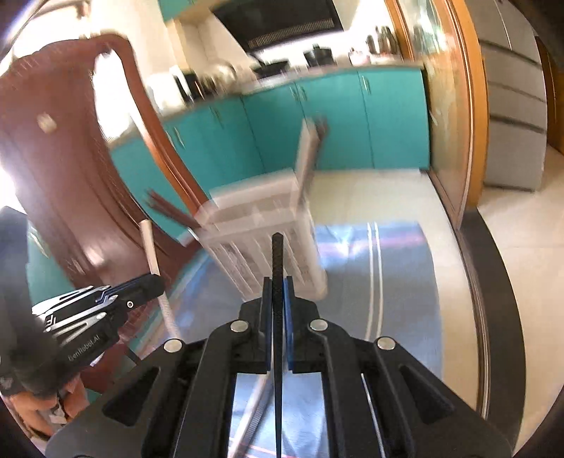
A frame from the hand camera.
If you measured from the camera, how much farther would the blue striped cloth at (374, 282) be than the black chopstick at (277, 260), in mm? Number only.
157
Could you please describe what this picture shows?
A black gripper with a thin black stick between its jaws is in front of a white perforated holder on a blue striped cloth, with a wooden chair and teal kitchen cabinets behind.
Is the distance from the camera to the spot at pixel (391, 299) smaller than the distance from the camera to the spot at pixel (331, 131)? (yes/no)
Yes.
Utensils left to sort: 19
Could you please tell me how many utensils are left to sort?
19 utensils
checking depth order, the spot at pixel (359, 116) or the spot at pixel (267, 190) nearer the camera?
spot at pixel (267, 190)
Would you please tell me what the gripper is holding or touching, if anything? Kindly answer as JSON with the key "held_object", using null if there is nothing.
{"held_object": "thin black stick"}
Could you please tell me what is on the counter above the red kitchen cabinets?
The cabinets are teal rather than red, and there are pots and other kitchen items on the counter above them.
